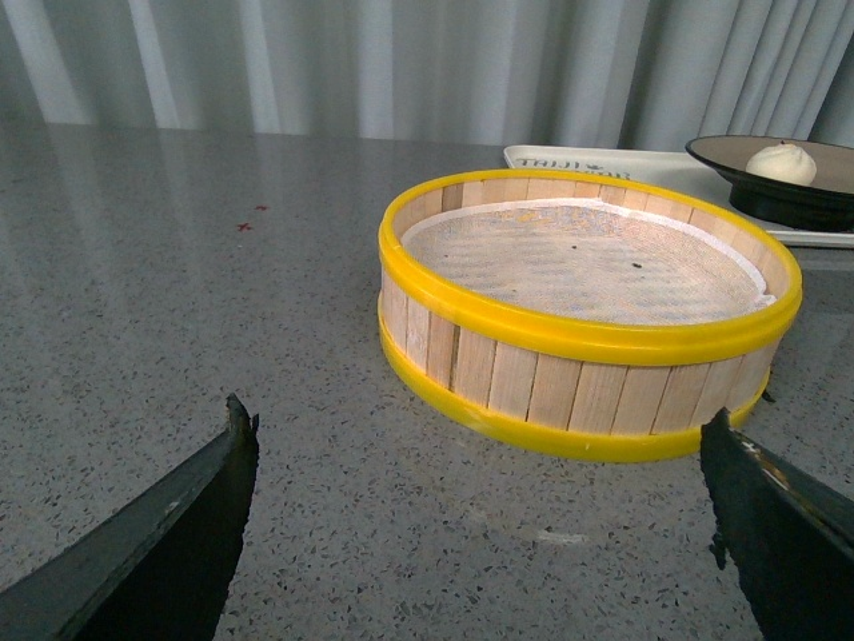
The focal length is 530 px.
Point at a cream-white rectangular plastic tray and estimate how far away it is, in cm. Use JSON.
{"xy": [671, 170], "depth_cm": 67.7}
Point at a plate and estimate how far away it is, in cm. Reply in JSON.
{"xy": [822, 206], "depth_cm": 45.9}
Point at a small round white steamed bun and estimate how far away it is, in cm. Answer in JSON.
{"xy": [783, 160], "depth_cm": 47.9}
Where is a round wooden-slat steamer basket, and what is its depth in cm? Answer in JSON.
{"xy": [553, 383], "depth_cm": 21.6}
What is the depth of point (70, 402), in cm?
25.0
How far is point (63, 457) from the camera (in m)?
0.221
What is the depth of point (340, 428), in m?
0.244
